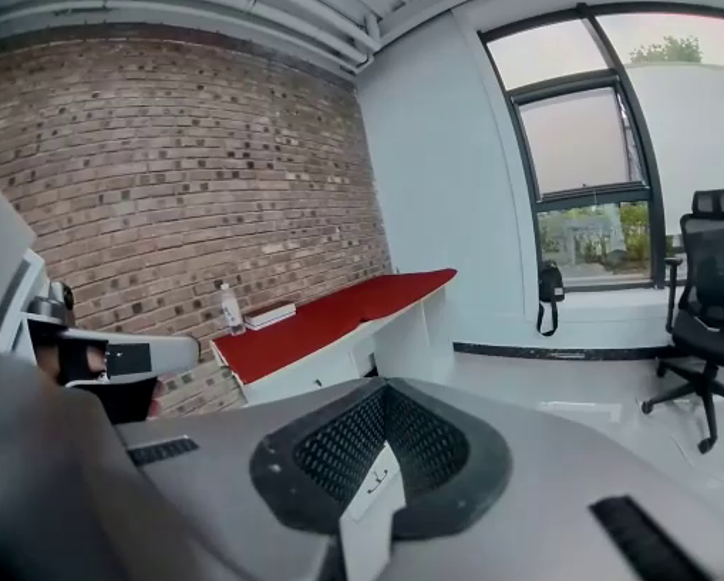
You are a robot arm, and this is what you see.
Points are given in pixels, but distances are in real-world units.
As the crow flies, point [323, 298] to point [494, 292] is 1.13 m.
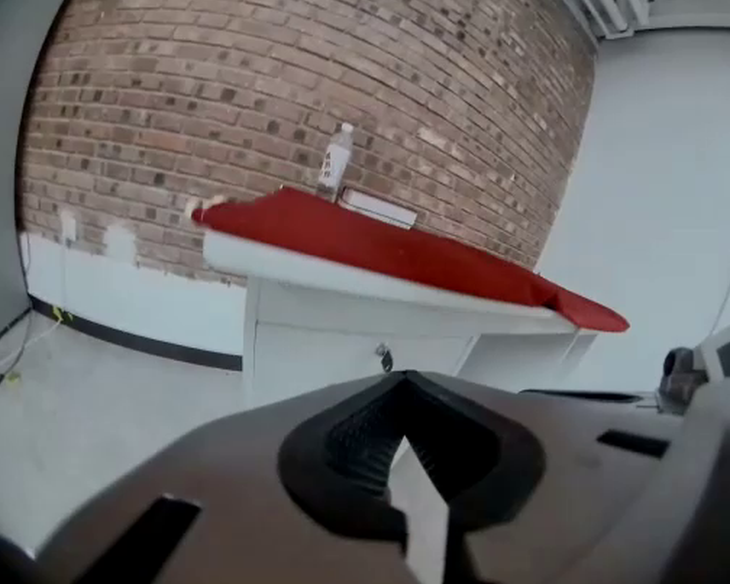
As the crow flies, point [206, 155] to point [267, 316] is 0.67 m.
